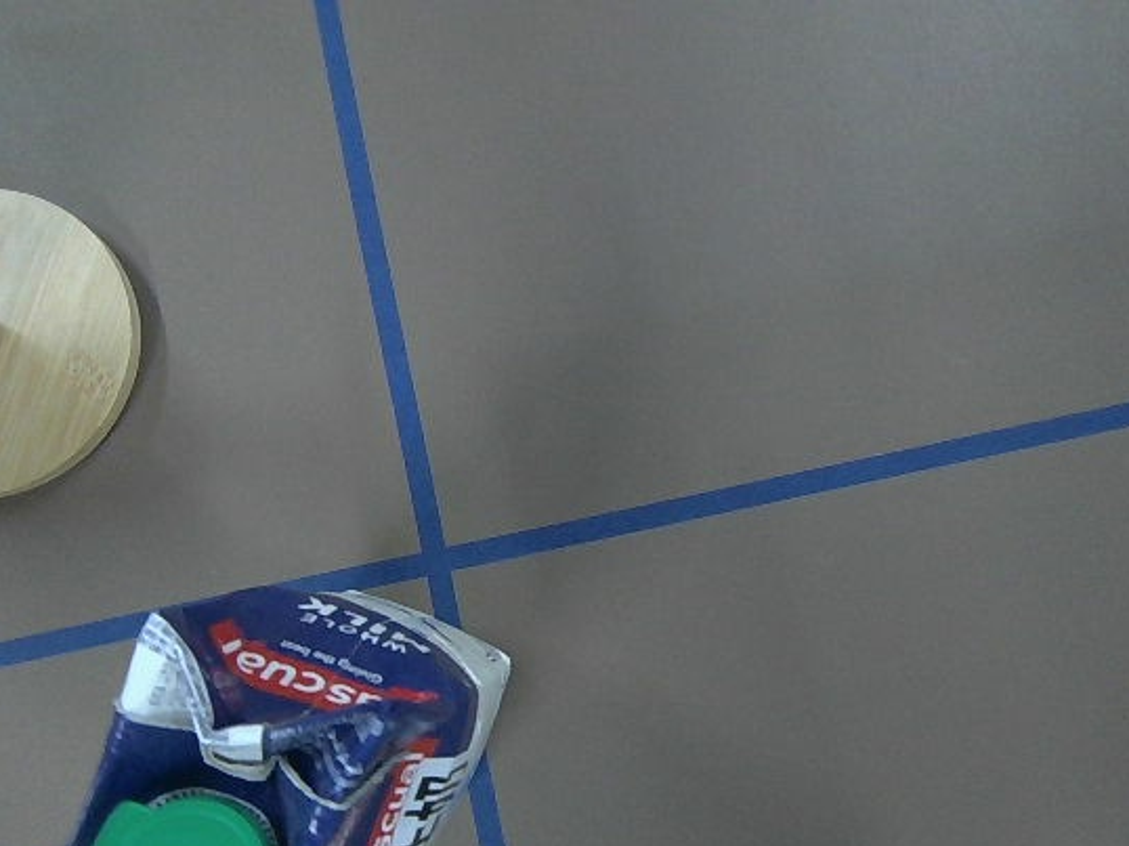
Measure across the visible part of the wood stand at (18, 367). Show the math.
Real span ≈ 12.2 cm
Edge pixels: (18, 194), (18, 492)
Span in the image = 492 − 194 = 298 px
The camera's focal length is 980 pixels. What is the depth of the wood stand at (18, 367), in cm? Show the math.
Distance from the camera = focal length × real span ÷ span in the image = 980 × 12.2 ÷ 298 = 40.1 cm
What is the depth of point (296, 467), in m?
0.40
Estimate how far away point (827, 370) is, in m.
0.40
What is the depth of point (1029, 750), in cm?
39.0
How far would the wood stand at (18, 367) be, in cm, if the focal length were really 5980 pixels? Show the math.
Distance from the camera = focal length × real span ÷ span in the image = 5980 × 12.2 ÷ 298 = 244.8 cm
